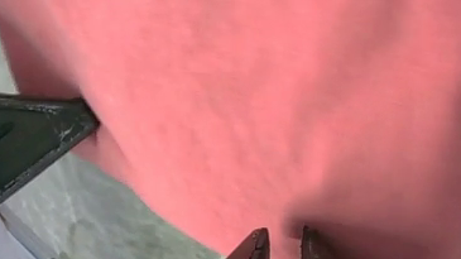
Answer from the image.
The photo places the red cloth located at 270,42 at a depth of 124 mm.
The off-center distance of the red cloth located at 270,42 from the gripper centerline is 3 mm left.
